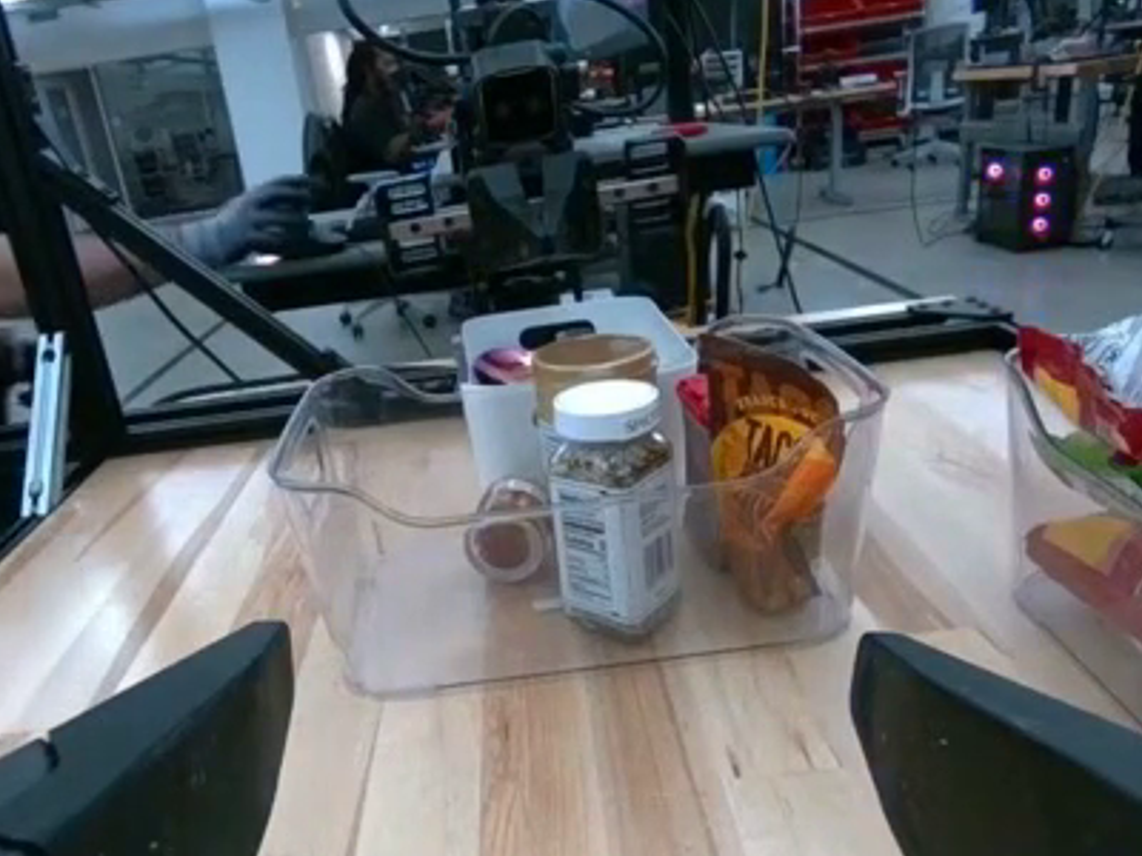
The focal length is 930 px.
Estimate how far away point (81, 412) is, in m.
0.753
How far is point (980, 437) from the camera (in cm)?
57.6
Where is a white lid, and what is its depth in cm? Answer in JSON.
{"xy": [609, 409], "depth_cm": 37.9}
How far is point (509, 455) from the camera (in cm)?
54.7
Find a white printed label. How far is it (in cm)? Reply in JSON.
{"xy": [615, 537], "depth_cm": 38.7}
